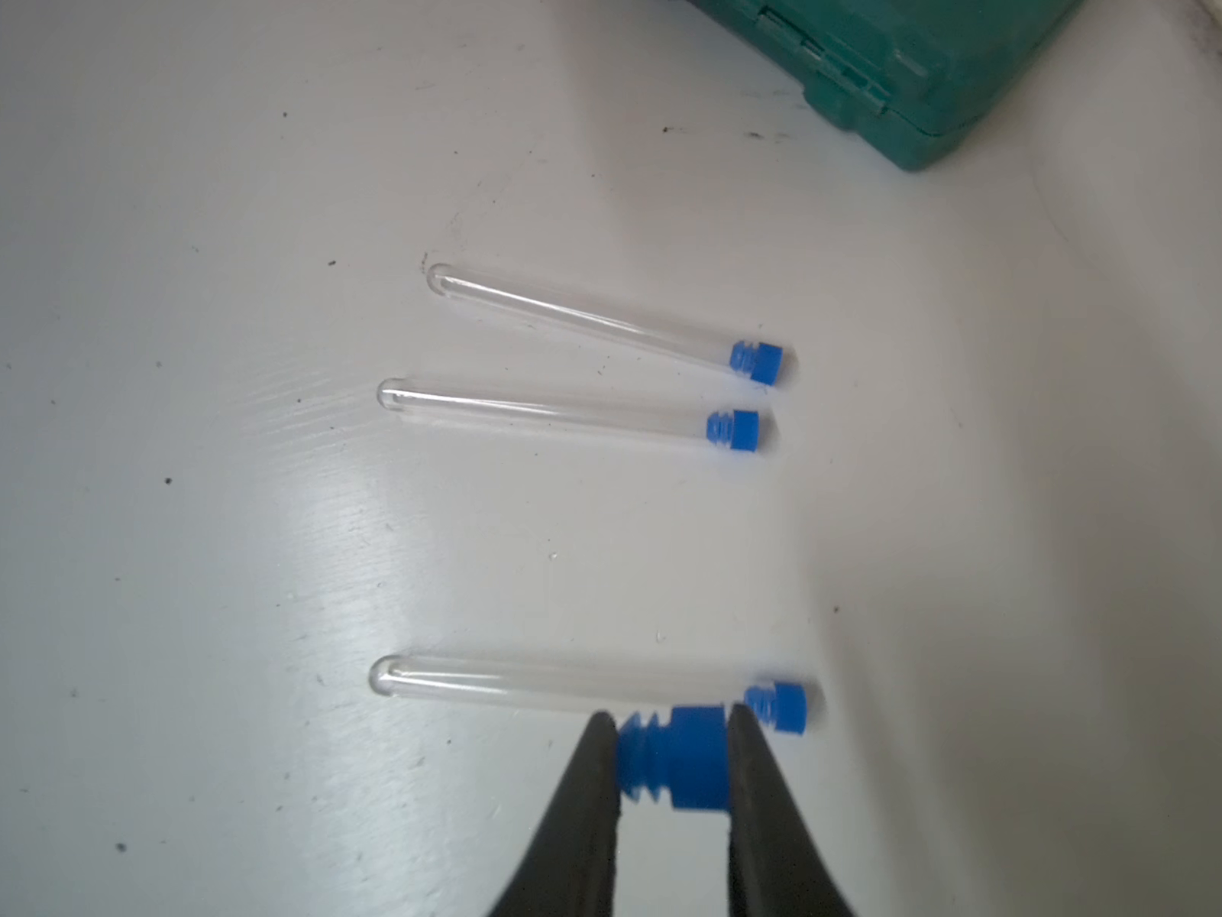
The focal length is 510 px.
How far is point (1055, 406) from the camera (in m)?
0.232
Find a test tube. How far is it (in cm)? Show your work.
Pixel: (751, 358)
Endpoints: (428, 269), (782, 367)
Size in the image = sqrt((782 - 428)^2 + (367 - 269)^2) = 367 px
Actual size ≈ 17.0 cm
Distance = focal length * actual size / size in the image = 510 * 17.0 / 367 = 23.6 cm
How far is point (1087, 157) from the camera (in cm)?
26.5
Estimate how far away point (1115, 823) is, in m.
0.194
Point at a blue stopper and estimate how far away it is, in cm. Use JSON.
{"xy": [674, 756], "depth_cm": 8.6}
